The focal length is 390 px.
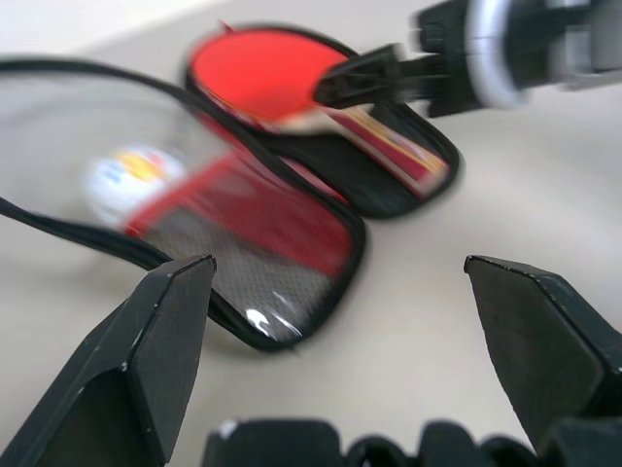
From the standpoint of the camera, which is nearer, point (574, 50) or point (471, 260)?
point (471, 260)

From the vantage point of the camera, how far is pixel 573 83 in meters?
0.192

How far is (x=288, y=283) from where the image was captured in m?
0.225

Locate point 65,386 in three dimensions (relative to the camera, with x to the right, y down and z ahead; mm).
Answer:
(-36, 22, 56)

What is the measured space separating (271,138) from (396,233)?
11.9 cm

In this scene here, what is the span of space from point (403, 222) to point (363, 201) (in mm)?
34

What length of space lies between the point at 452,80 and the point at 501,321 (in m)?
0.179

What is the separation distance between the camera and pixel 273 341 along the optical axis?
0.204 meters

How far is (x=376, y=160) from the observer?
0.959ft

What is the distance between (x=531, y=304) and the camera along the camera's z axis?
0.249ft

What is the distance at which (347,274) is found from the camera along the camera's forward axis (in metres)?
0.237

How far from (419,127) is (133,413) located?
0.973 feet

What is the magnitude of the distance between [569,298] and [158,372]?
76 mm

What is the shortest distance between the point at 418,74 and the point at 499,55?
0.154 ft

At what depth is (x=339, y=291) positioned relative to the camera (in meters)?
0.230

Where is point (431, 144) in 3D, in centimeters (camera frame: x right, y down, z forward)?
(9.5, -7.2, 30.3)

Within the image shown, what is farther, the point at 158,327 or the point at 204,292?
the point at 204,292

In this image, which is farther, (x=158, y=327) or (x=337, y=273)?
(x=337, y=273)

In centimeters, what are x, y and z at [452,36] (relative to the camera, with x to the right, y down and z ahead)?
(7.8, -11.0, 20.9)

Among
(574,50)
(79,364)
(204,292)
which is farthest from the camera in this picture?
(574,50)

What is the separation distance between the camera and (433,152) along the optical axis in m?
0.297

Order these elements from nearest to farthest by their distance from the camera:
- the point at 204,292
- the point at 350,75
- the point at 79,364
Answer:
the point at 79,364 → the point at 204,292 → the point at 350,75

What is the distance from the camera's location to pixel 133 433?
6.3 cm
